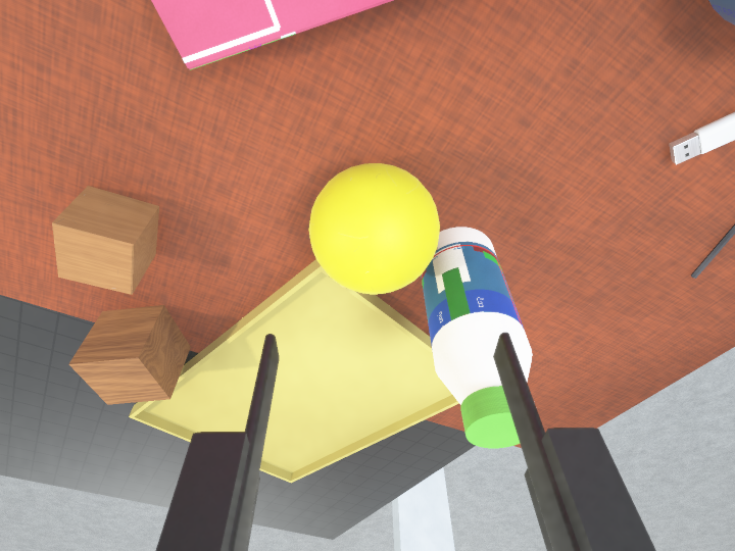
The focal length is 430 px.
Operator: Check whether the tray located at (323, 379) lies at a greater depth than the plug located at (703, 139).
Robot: yep
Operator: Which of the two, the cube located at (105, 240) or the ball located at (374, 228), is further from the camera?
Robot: cube
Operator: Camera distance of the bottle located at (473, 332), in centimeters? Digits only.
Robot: 20.1
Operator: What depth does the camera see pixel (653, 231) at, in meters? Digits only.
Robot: 0.265
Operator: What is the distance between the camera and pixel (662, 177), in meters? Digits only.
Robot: 0.241
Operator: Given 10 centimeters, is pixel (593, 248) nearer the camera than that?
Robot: nope
